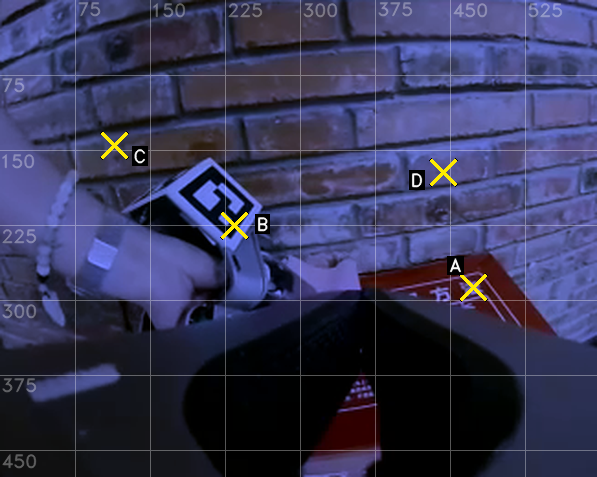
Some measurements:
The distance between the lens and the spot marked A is 30 centimetres.
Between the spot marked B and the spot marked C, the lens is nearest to the spot marked B.
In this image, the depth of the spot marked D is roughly 30 centimetres.
